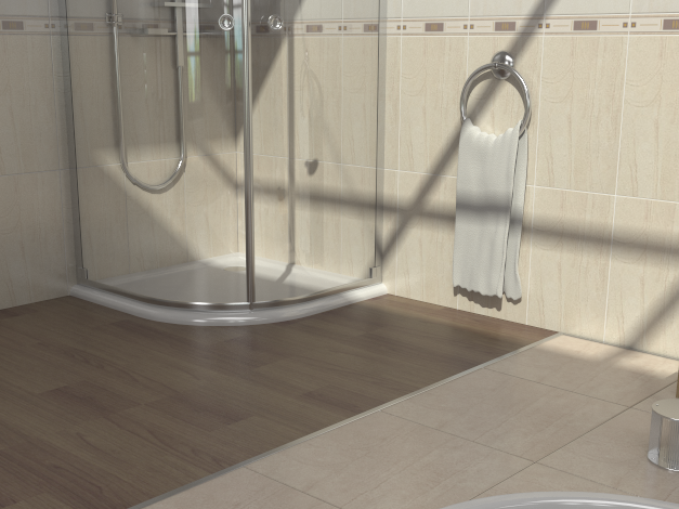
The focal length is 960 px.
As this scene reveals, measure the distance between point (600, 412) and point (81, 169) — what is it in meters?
2.15

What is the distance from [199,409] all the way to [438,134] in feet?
4.95

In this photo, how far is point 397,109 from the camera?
371 centimetres

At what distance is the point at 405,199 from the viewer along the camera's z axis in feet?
12.3

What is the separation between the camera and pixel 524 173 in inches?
132

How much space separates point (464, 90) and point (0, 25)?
167cm

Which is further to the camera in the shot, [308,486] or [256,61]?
[256,61]

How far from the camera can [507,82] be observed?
133 inches

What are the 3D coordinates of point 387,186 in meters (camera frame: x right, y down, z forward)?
(0.19, -0.27, 3.80)

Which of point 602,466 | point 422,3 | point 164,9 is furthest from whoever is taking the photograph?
point 422,3

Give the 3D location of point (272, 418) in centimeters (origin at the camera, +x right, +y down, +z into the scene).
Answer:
(-18, 44, 256)

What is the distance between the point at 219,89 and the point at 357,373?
43.1 inches

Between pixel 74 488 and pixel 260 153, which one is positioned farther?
pixel 260 153

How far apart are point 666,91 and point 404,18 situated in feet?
3.49

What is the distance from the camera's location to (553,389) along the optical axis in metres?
2.80

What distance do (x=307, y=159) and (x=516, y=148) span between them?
0.74m

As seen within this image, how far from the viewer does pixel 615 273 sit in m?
3.19

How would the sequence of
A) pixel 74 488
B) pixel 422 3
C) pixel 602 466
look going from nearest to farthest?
pixel 74 488, pixel 602 466, pixel 422 3

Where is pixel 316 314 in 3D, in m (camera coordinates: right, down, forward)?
(-0.08, 0.22, 3.58)

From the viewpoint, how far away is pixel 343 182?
3.64m

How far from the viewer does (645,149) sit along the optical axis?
3.06m

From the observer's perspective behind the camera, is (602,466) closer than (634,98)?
Yes

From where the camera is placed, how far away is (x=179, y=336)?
10.8 feet
